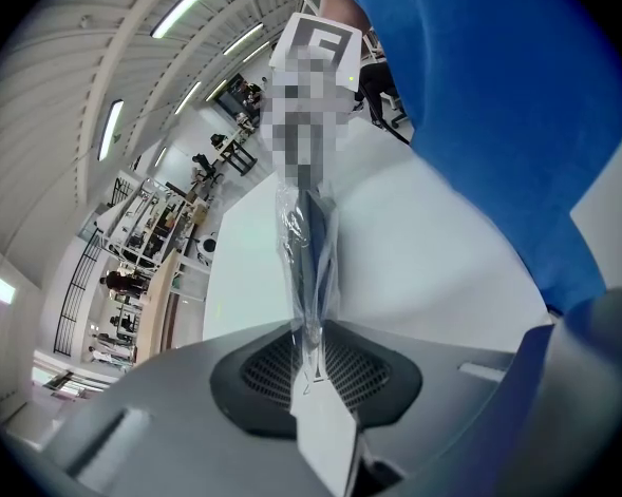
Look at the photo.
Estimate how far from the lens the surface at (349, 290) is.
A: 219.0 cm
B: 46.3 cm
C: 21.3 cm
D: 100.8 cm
C
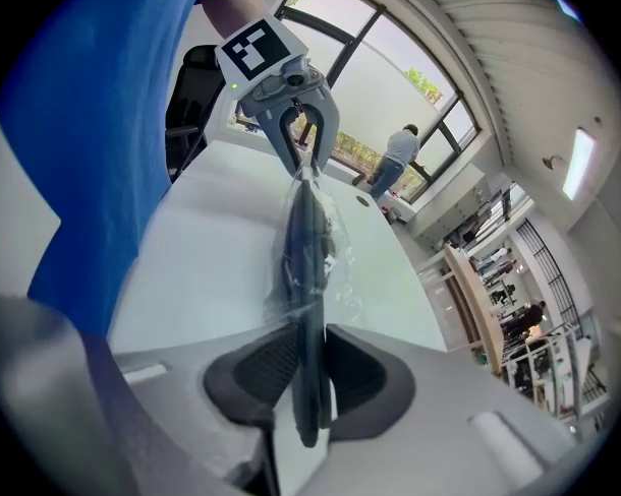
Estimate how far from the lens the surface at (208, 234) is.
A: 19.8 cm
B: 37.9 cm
A
